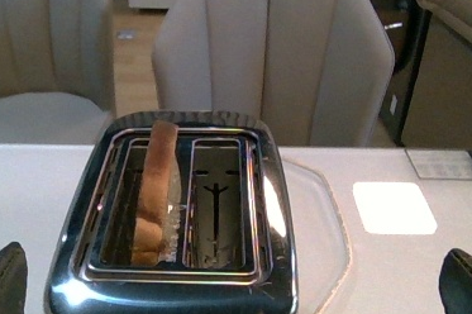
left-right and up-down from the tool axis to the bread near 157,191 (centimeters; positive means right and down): -3.1, 11.8
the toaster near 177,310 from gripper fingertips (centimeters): 19.0
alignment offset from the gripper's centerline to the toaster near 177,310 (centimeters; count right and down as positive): -1.6, 14.6
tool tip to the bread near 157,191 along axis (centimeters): 19.7
